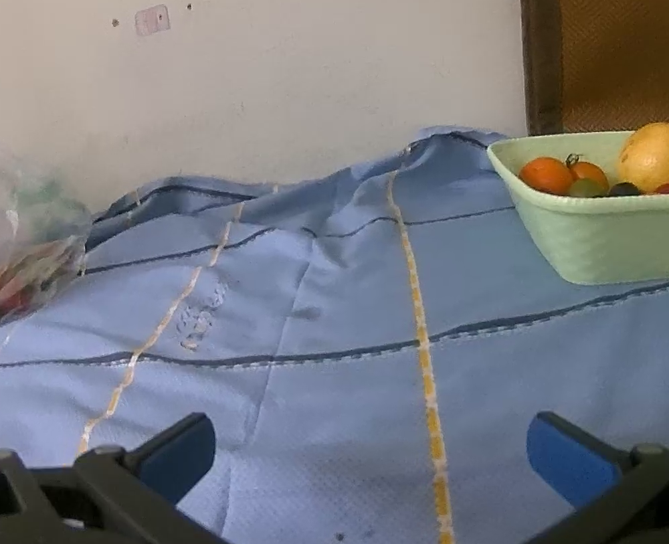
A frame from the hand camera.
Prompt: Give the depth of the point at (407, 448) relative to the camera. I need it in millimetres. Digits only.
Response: 168

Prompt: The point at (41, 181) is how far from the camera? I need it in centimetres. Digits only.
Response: 41.4

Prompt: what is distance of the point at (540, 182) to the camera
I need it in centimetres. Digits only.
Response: 31.6

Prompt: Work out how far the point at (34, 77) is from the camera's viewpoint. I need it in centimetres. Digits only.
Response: 42.2

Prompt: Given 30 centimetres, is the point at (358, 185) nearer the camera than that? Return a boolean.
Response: False

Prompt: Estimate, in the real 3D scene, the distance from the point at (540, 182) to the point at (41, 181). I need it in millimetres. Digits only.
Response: 434

